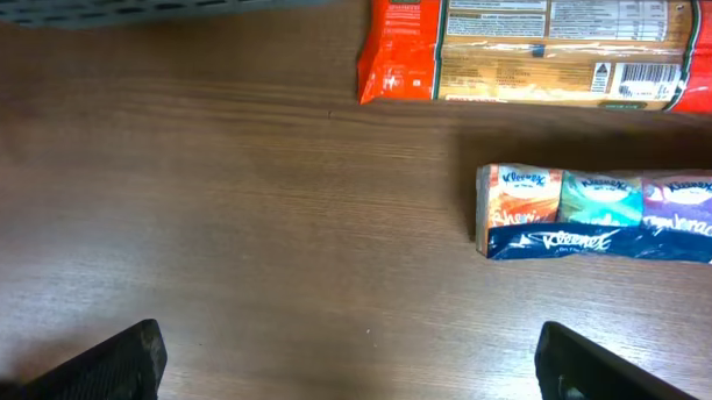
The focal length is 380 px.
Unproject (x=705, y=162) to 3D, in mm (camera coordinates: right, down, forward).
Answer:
(290, -31, 314)

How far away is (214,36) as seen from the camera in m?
0.363

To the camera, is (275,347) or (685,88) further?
(275,347)

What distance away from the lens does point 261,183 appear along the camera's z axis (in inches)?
14.43

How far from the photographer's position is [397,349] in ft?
1.179

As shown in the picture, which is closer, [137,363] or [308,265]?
[137,363]

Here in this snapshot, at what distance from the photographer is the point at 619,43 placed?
287 millimetres

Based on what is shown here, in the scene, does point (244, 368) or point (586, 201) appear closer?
point (586, 201)

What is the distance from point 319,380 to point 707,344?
1.130ft

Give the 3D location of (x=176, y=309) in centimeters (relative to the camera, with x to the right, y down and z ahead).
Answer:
(-18.7, 11.4, 38.8)

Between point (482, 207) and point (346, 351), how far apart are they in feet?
0.624

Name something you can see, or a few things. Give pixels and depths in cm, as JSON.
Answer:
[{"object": "tissue multipack", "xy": [598, 214], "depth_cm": 26.4}, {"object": "orange biscuit packet", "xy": [529, 45], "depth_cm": 29.7}]

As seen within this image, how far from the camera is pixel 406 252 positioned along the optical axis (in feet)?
1.156

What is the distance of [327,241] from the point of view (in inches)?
14.24

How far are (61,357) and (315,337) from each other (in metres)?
0.294

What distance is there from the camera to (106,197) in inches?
15.36

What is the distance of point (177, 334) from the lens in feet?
1.279

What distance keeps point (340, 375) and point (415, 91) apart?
27.6cm
